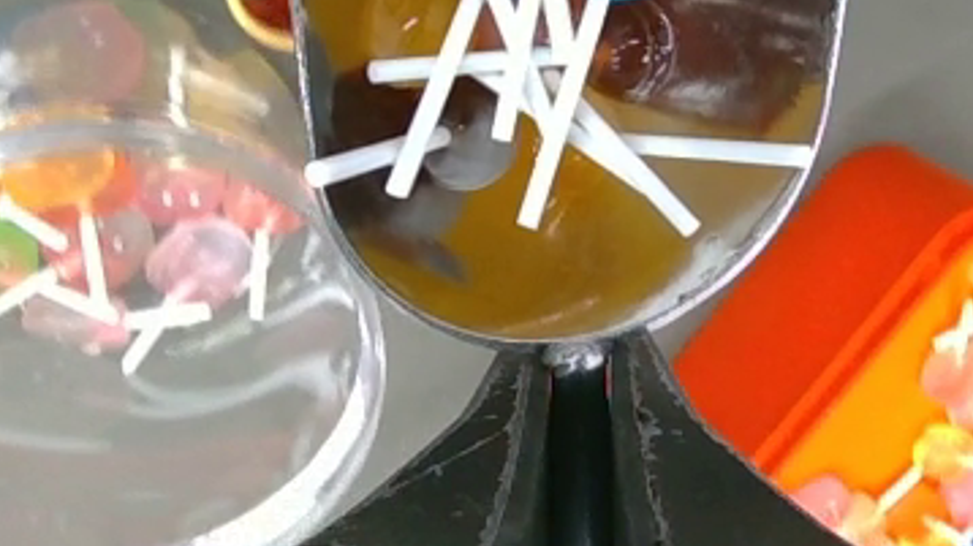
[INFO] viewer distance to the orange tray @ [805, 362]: 29.0 cm.
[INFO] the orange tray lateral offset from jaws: 5.9 cm right.
